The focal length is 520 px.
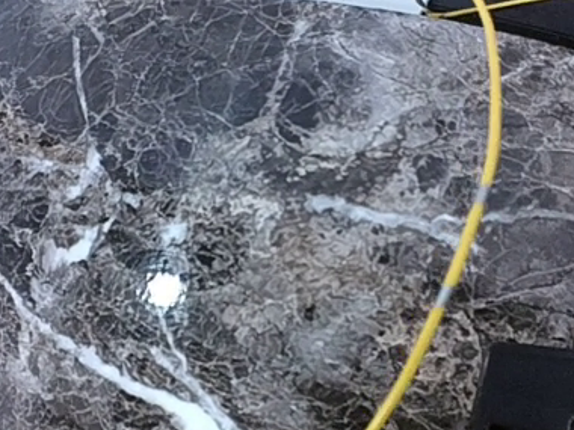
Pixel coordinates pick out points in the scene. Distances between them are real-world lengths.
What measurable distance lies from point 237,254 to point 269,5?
82mm

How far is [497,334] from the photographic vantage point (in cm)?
11.6

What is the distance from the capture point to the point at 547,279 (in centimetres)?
11.5

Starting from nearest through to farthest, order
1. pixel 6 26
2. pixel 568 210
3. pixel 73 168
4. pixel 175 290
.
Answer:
pixel 568 210, pixel 175 290, pixel 73 168, pixel 6 26

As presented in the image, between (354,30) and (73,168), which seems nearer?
(354,30)

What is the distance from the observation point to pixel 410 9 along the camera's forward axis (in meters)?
0.164

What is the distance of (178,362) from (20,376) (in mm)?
65

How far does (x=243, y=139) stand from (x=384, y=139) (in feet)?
0.135

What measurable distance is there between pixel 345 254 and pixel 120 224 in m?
0.072

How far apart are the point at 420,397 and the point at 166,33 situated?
14.2 cm

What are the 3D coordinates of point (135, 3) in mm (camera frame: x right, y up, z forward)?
(-58, 80, 181)

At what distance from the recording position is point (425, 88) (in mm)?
138

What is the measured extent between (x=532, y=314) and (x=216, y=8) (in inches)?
5.42

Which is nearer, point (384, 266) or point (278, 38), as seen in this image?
point (384, 266)

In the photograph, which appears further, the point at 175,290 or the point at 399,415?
the point at 175,290

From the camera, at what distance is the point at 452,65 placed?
0.450 feet

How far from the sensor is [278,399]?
129 mm

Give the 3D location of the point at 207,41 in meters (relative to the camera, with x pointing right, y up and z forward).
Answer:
(-0.027, 0.058, 0.165)

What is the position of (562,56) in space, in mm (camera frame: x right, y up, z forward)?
(77, 46, 128)

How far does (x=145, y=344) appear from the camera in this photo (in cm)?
14.4

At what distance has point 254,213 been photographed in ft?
0.472

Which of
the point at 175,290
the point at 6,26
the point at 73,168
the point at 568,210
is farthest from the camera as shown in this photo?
the point at 6,26

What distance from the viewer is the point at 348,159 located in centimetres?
13.9
